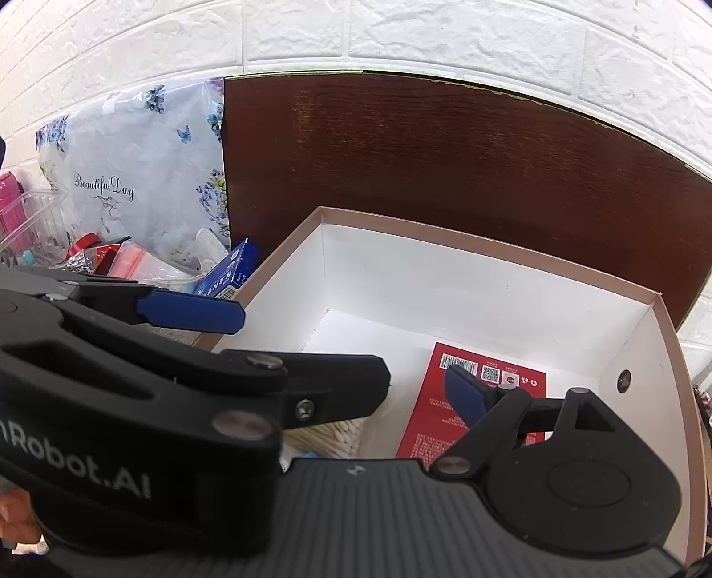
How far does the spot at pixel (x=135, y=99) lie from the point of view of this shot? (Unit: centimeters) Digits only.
25.6
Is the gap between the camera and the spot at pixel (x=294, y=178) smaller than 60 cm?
yes
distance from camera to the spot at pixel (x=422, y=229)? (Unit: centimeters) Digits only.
24.6
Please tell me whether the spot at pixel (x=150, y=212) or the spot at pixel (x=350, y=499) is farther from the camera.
spot at pixel (x=150, y=212)
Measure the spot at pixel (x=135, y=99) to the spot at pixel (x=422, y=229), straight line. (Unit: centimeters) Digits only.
33.1
